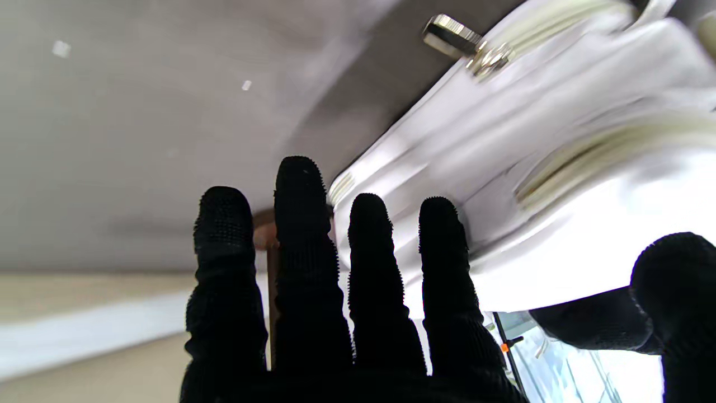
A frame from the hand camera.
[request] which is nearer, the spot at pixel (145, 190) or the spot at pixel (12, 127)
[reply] spot at pixel (12, 127)
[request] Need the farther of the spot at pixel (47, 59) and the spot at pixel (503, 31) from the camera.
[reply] spot at pixel (503, 31)
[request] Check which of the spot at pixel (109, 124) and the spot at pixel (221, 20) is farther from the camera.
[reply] spot at pixel (109, 124)
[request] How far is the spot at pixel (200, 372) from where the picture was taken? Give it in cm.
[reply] 8
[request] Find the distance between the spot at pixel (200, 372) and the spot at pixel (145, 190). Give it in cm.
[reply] 20
